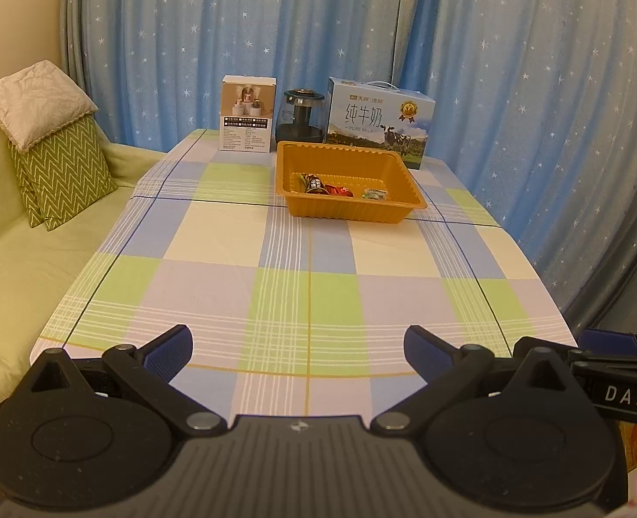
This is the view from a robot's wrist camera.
Question: Estimate the distance from the camera to the checked table near (307, 296). [centimetres] Return JSON.
Answer: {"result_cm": 44.0}

Question: Pick the farther one: the orange tray near (398, 211) or the milk carton near (379, 122). Return JSON.
Answer: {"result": "milk carton"}

Question: Which object, the surface at (62, 356) or the surface at (179, 127), has more distance to the camera? Return JSON.
Answer: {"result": "surface at (179, 127)"}

Question: Not the pixel distance, the real one: how far is the orange tray near (398, 211) from the milk carton near (379, 122), in centimetres? Return JSON.
Answer: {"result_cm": 32.4}

Question: From the checked table near (307, 296), how far is the surface at (132, 131), in centimetres? Return JSON.
Answer: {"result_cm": 129.6}

Question: Can you tell if the surface at (68, 346) is closer to the camera than the surface at (98, 163)? Return JSON.
Answer: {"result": true}

Question: Where along the depth axis is the surface at (132, 131), counting from the camera, in centimetres? Return JSON.
Answer: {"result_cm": 121.6}

